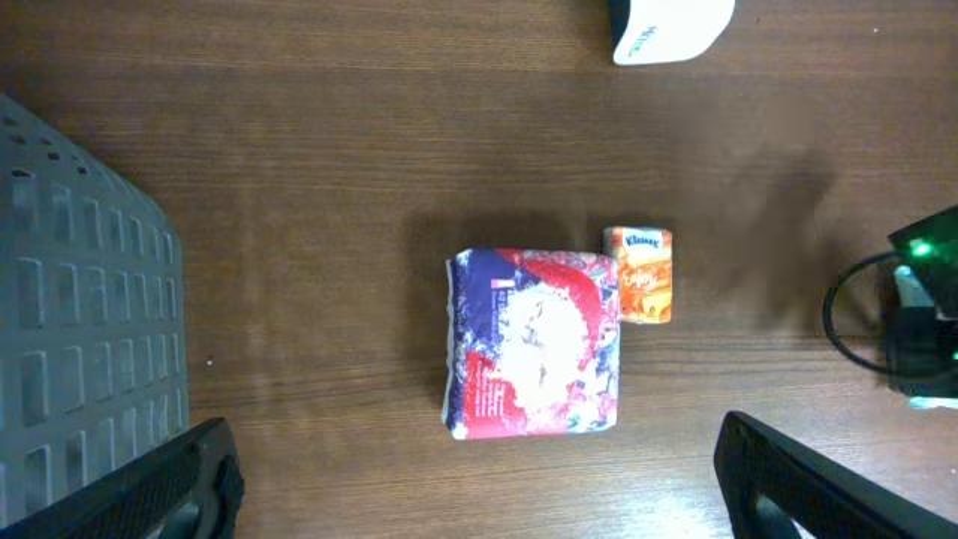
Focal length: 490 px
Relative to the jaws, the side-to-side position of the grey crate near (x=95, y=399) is 18.4 cm to the left.
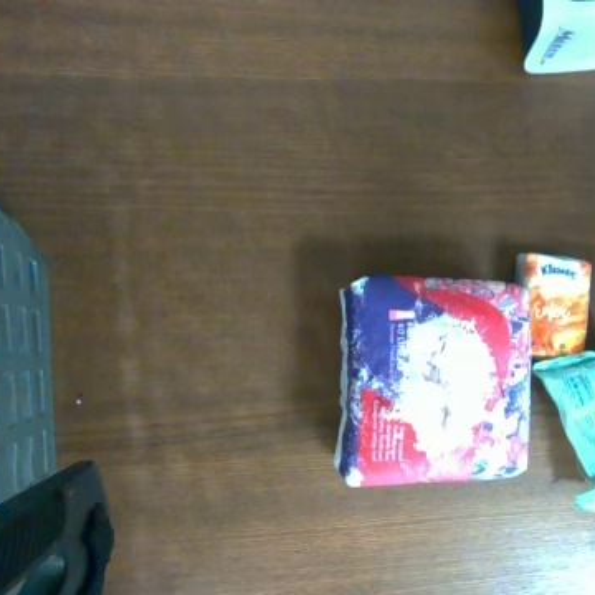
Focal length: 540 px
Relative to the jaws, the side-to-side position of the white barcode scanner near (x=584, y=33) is 15.2 cm to the right.
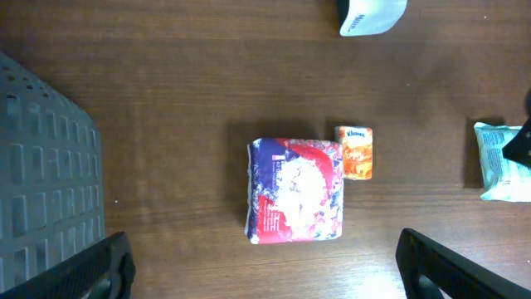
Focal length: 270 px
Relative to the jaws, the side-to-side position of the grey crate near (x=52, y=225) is 18.3 cm to the left.
